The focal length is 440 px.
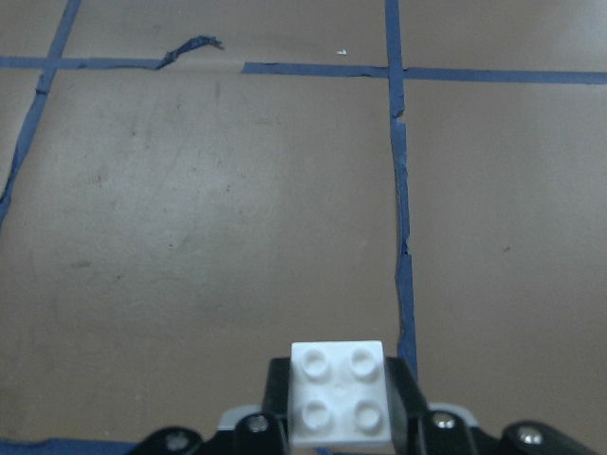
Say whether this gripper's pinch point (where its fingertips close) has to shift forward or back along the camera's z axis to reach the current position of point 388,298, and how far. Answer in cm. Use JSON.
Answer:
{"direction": "forward", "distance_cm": 7.8}

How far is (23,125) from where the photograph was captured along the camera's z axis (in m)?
0.287

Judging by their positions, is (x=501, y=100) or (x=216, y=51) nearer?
(x=501, y=100)

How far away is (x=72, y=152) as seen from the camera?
27.8 cm

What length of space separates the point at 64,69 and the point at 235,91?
12.3 cm

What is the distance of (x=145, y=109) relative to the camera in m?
0.291

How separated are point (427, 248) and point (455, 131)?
85 millimetres

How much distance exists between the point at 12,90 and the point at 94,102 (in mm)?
60

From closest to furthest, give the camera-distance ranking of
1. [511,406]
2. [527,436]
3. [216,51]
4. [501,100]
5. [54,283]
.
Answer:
[527,436] < [511,406] < [54,283] < [501,100] < [216,51]

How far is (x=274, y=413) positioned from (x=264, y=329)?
0.118 meters

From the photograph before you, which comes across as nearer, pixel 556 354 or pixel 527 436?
pixel 527 436

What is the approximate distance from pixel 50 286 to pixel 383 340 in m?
0.184

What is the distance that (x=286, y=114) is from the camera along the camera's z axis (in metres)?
0.288

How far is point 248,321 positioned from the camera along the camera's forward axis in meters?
0.234

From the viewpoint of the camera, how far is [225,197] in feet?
0.865

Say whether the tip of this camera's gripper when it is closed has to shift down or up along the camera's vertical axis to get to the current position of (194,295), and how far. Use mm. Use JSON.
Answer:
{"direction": "up", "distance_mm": 21}

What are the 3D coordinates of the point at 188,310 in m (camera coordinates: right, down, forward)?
(-0.065, 0.046, 0.236)

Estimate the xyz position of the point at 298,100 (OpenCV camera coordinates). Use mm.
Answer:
(-7, -82, 292)

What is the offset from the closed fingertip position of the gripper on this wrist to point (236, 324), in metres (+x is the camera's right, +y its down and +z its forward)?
(-0.049, -0.007, 0.073)

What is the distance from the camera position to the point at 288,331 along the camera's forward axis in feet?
0.759

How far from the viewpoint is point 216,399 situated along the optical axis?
0.218 m

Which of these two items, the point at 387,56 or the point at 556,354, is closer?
the point at 556,354

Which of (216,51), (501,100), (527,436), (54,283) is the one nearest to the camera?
(527,436)

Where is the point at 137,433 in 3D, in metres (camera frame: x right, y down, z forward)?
(-0.083, 0.102, 0.212)

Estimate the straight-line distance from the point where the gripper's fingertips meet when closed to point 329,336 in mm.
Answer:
70

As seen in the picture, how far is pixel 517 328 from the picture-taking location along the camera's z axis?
9.07 inches

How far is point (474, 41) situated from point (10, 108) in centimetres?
32.3
